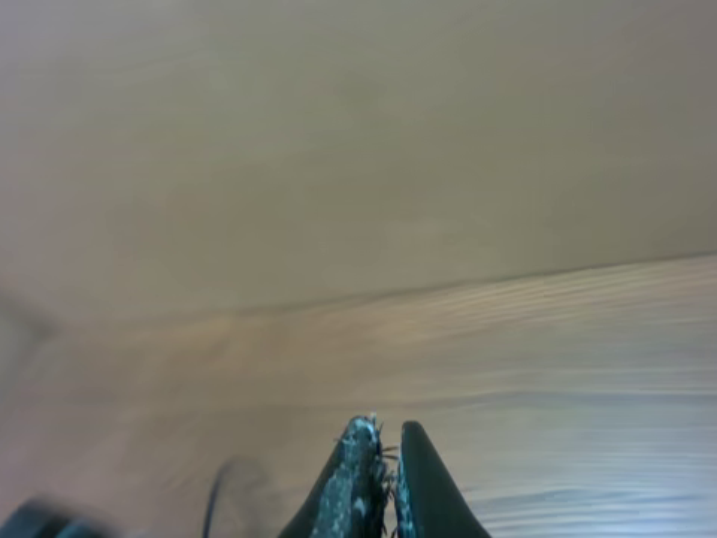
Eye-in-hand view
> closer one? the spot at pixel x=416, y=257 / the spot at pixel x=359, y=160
The spot at pixel x=359, y=160 is the nearer one.
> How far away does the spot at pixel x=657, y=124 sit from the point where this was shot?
409 mm.
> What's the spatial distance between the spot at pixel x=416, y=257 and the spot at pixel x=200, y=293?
Around 385 mm, point to point.
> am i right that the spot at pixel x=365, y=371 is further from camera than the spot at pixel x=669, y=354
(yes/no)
yes
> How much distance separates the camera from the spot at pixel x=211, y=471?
Roughly 637 mm from the viewpoint.
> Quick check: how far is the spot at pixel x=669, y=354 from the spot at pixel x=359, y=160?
376 mm
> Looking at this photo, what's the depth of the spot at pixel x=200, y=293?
Close to 813 mm.
